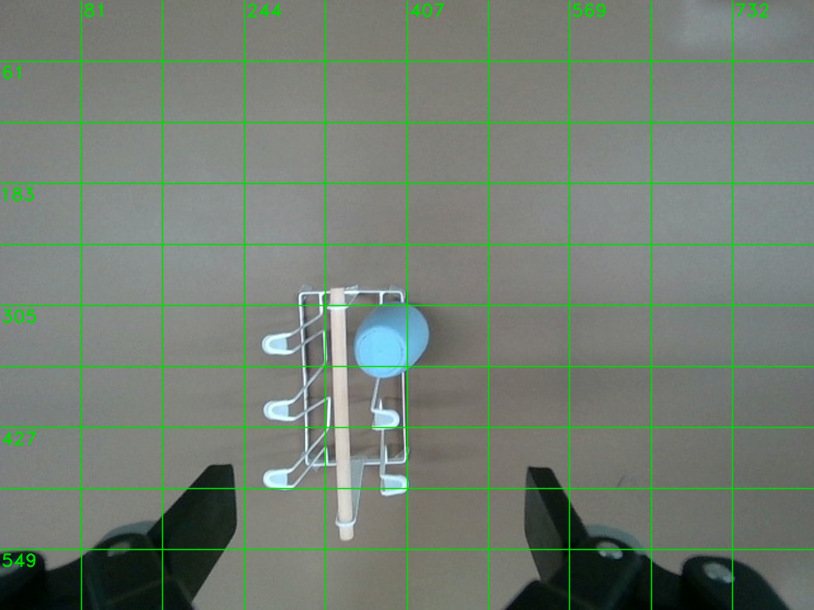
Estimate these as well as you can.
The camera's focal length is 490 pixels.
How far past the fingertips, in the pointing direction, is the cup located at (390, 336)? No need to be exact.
13 inches
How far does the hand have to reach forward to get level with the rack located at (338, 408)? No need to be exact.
12 inches
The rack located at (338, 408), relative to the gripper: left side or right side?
left
